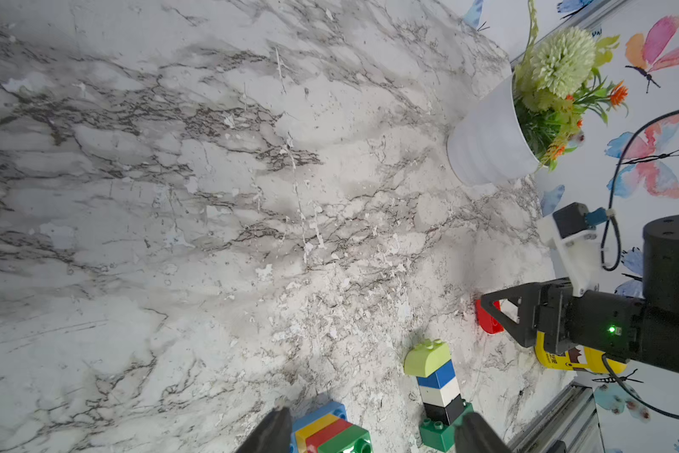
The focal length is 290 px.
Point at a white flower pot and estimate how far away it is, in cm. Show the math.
Location: (490, 155)
Opposite edges: (447, 147), (518, 125)
Apparent span = √((518 - 447)² + (147 - 125)²) = 74 px
Actual span ≈ 10.9 cm
Depth = focal length × actual span / apparent span = 290 × 10.9 / 74 = 42.7 cm
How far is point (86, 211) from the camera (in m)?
0.186
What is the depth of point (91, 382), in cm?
17.5
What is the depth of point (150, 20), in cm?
22.7
